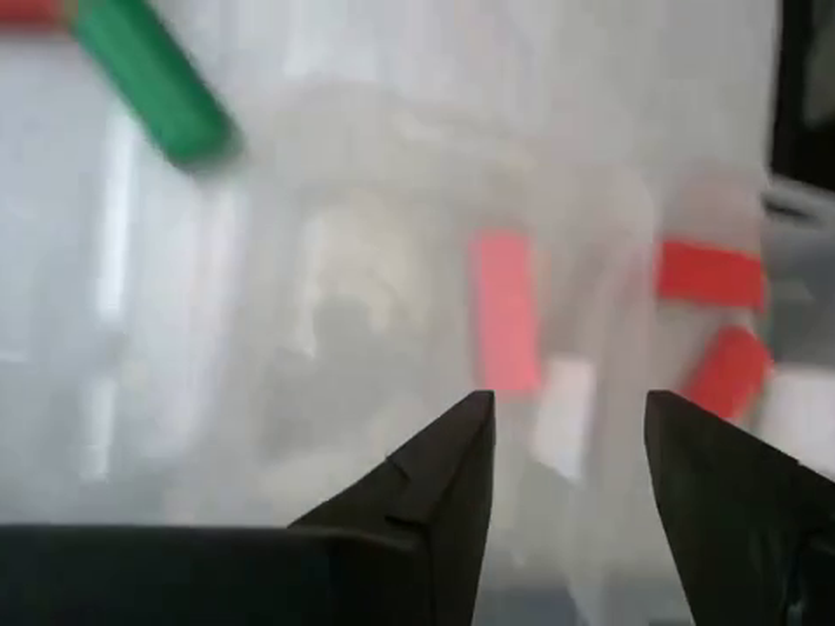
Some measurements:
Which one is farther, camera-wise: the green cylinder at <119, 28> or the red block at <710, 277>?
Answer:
the red block
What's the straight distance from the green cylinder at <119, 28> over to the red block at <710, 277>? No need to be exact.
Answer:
about 0.28 meters
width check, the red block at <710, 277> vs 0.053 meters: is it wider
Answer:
no
